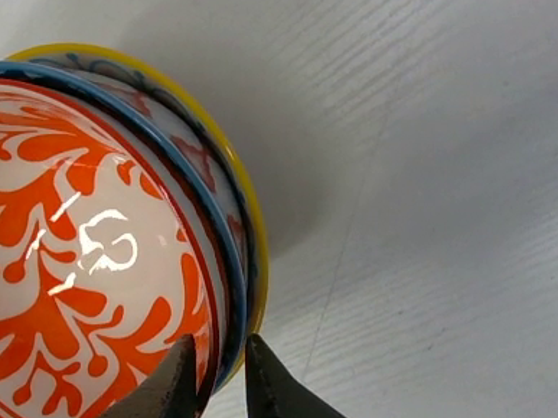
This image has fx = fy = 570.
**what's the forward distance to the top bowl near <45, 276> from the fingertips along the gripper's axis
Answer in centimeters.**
About 4.3 cm

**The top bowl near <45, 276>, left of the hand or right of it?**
Left

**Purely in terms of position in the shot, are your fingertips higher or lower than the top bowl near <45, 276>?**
Lower

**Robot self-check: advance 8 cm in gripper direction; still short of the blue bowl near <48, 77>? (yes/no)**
No

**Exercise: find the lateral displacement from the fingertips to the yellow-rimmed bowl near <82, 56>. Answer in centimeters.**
Left: 3.6 cm

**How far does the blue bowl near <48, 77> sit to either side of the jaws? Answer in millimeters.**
Left: 40 mm

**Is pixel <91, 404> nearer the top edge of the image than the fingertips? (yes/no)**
No

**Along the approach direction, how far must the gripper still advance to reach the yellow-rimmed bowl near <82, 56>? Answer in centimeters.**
About 5.1 cm

